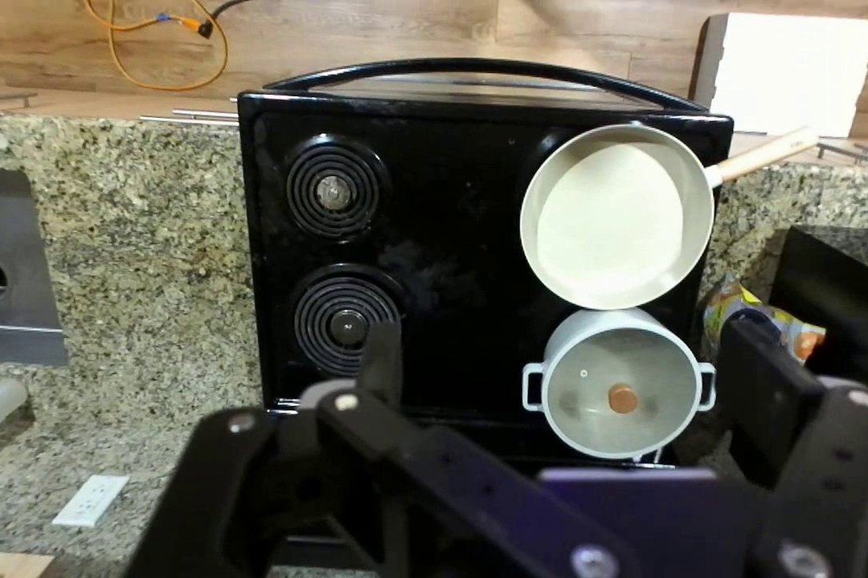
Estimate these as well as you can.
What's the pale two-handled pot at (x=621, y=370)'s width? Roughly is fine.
256 mm
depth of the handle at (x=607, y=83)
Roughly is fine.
950 mm
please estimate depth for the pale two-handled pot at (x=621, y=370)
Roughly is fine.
954 mm
